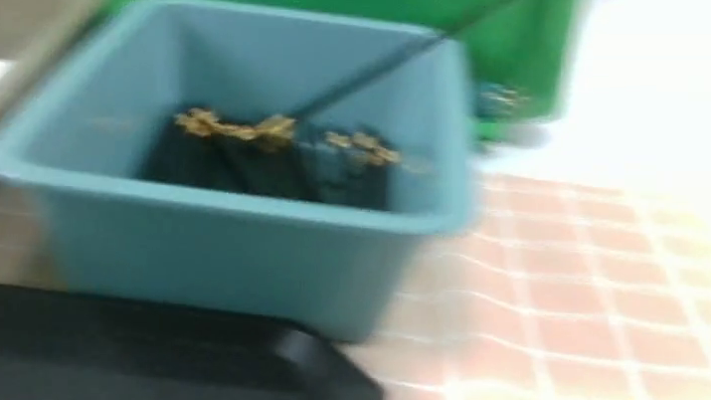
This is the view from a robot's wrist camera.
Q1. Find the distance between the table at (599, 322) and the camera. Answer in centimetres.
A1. 49.6cm.

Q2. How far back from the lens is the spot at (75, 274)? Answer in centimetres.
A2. 43.9cm.

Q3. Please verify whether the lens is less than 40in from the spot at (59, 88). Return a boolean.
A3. True

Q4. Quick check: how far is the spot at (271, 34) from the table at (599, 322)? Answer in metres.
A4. 0.307m.

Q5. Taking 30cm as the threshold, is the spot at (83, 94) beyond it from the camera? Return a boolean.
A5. True

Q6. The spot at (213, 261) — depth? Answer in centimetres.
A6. 41.9cm.

